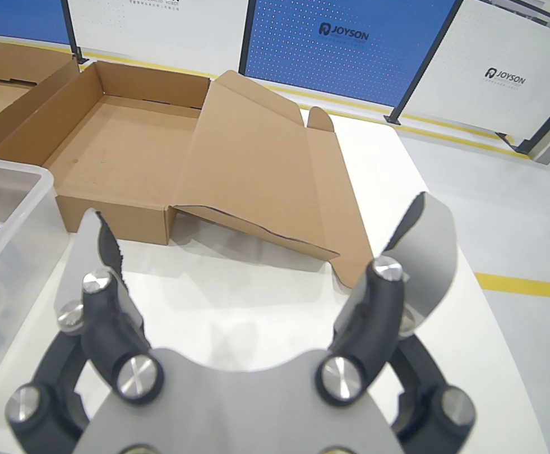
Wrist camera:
### Which has more distance from the camera: the surface at (445, 347) or the surface at (156, 5)?
surface at (156, 5)

### Which has more distance from the camera: the surface at (264, 286) or the surface at (157, 32)?
surface at (157, 32)

### Which has more distance from the camera: the surface at (373, 342) or the surface at (143, 221)?
surface at (143, 221)

### If I'm looking through this camera, how far away is the surface at (53, 194)? [millimeters] Number only.
222

### Measure how far the surface at (53, 194) and the surface at (156, 5) are from each other. [millimeters] Number only.
2443

### How far is the surface at (143, 221) from the surface at (373, 342)? [millimeters] Number only.
266

